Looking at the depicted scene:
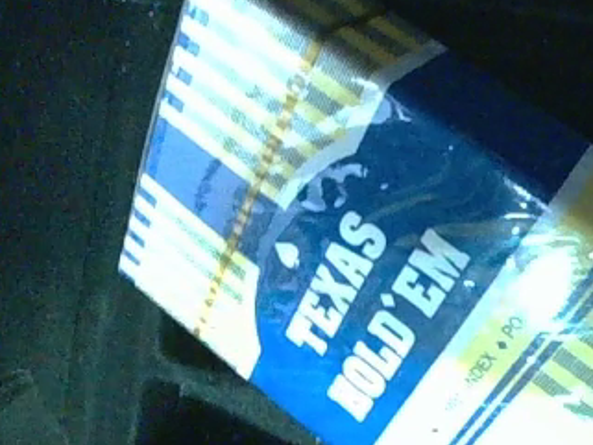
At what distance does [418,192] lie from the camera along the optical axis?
0.092 metres

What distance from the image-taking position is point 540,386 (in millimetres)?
93

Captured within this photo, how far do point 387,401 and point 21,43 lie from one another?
0.101 m

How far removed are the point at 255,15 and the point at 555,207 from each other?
0.150 feet

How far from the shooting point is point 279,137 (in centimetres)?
10.0

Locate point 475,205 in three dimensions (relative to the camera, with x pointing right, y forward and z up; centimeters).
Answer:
(2.2, 8.9, 0.2)

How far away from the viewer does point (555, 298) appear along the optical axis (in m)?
0.087

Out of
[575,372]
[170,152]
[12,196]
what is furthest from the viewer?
[12,196]

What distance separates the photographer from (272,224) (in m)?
0.107

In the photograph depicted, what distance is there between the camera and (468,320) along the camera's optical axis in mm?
95

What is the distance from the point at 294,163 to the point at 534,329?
0.127ft

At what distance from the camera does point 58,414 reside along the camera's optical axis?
0.579ft

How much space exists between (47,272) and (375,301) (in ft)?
0.300

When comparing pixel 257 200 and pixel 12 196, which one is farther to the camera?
pixel 12 196

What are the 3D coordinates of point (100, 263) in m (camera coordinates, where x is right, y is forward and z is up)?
(-0.043, 0.169, -0.009)

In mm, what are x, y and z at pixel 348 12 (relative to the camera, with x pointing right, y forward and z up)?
(7, 99, 29)

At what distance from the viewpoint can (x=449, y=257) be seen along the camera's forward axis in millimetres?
93

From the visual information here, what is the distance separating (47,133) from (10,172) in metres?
0.011

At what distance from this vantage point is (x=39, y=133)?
157 millimetres

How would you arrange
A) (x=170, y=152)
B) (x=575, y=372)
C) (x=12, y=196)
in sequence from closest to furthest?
1. (x=575, y=372)
2. (x=170, y=152)
3. (x=12, y=196)

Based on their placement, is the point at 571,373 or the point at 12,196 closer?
the point at 571,373

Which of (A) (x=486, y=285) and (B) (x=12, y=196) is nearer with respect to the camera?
(A) (x=486, y=285)
